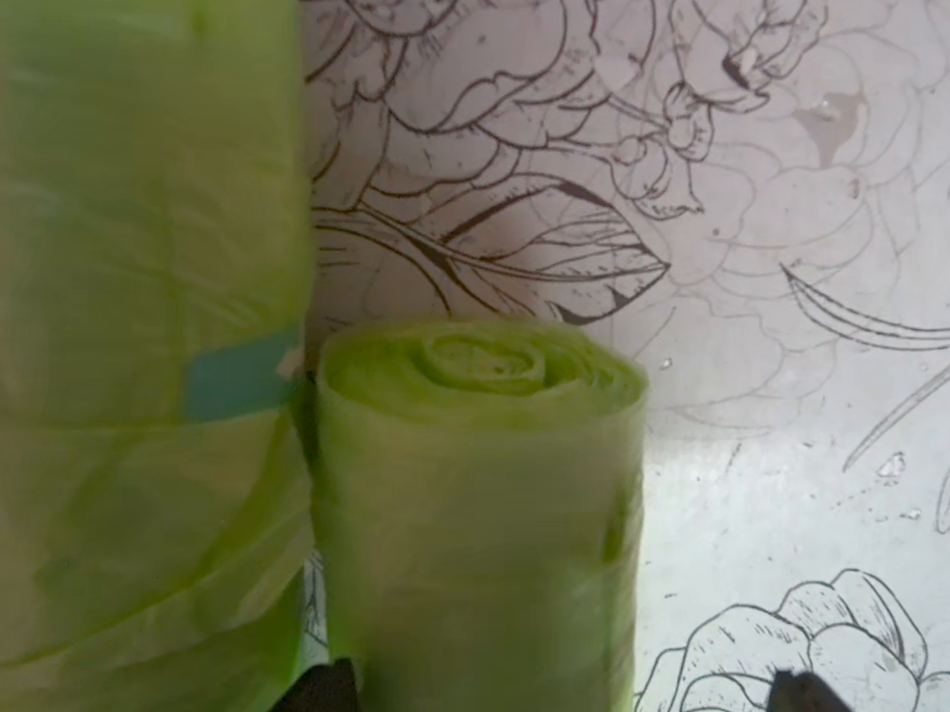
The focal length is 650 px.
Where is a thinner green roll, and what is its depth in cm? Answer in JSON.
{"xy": [484, 532], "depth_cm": 8.4}
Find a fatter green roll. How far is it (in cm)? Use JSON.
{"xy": [72, 271], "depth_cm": 6.9}
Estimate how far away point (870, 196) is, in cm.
13.3
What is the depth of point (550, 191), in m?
0.122
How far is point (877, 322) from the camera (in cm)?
14.1
